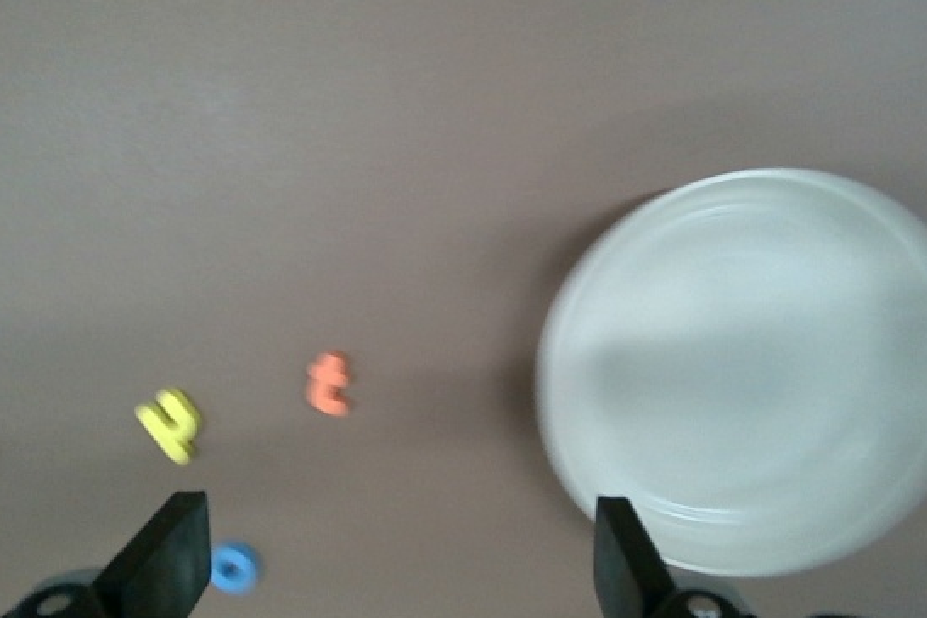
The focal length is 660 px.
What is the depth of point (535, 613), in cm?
35.5
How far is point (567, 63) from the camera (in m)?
0.308
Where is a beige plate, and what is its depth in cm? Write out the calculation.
Position in the image: (769, 365)
Edges: (757, 170), (757, 576)
Size in the image = 576 − 170 = 406 px
Real size ≈ 20.0 cm
Distance = focal length × real size / size in the image = 660 × 20.0 / 406 = 32.5 cm
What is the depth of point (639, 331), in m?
0.322
